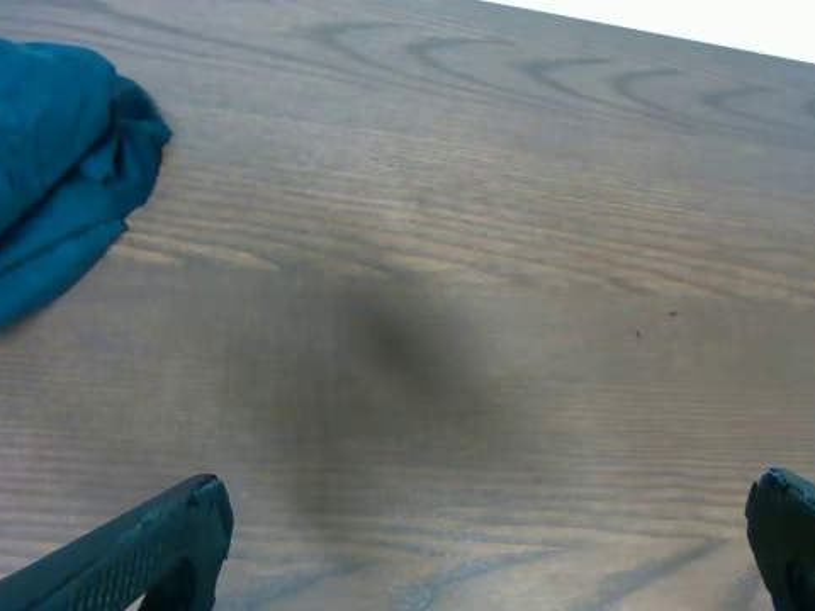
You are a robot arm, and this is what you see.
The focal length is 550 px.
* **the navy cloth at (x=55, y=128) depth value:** 0.291 metres
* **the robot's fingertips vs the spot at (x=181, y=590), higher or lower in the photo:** Higher
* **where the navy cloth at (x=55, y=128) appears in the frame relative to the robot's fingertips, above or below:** Above
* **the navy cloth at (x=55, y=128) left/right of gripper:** Left
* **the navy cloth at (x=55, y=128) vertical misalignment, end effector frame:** 0.030 metres up
